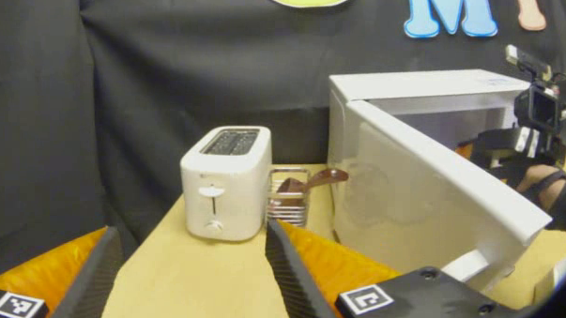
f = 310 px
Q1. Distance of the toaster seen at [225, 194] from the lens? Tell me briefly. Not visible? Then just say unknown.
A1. The toaster seen at [225, 194] sits about 18.7 in away.

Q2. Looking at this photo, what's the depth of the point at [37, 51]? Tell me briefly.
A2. Roughly 19.0 in.

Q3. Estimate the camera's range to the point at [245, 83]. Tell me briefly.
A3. 29.5 in, roughly.

